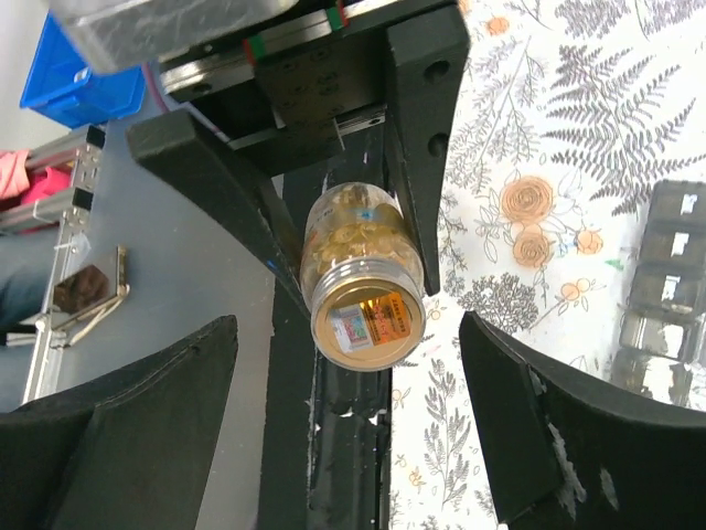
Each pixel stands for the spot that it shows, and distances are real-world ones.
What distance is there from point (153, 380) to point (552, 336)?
28.9 cm

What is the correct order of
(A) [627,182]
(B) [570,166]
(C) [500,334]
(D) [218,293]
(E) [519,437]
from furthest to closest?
1. (D) [218,293]
2. (B) [570,166]
3. (A) [627,182]
4. (C) [500,334]
5. (E) [519,437]

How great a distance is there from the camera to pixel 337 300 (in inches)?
5.65

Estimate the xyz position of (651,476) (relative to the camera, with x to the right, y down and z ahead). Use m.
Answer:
(0.038, 0.026, 0.055)

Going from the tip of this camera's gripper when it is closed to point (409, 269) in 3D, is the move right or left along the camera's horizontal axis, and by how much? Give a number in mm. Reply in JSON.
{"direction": "right", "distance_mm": 22}

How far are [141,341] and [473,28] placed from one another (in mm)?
506

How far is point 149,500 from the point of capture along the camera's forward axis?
0.09 meters

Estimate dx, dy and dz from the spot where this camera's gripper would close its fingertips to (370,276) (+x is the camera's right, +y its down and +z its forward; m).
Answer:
(0.007, -0.017, -0.008)

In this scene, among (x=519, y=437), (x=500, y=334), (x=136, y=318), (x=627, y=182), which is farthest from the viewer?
(x=136, y=318)

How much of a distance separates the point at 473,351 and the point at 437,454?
0.23 metres

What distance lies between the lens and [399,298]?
143 mm

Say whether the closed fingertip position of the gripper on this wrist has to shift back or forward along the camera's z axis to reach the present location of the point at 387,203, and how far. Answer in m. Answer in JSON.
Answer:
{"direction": "forward", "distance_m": 0.048}

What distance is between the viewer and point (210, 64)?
0.13m

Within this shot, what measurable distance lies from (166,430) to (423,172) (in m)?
0.12

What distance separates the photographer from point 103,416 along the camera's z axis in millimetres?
70

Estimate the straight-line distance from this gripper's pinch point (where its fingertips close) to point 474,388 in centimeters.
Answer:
4.5

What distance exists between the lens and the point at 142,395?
0.271 ft

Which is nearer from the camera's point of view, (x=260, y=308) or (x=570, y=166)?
(x=570, y=166)

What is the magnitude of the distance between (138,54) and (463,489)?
1.090ft

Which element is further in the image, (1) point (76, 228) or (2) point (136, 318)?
(1) point (76, 228)

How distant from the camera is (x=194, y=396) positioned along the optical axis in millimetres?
108

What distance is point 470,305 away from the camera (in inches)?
13.56

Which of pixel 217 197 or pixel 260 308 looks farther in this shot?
pixel 260 308

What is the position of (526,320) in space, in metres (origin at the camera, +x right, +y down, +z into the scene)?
(0.129, 0.038, 0.321)

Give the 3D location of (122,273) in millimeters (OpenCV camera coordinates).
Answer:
(-307, 5, 574)

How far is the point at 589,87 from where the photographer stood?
1.111 feet

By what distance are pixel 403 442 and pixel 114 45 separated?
0.33 metres
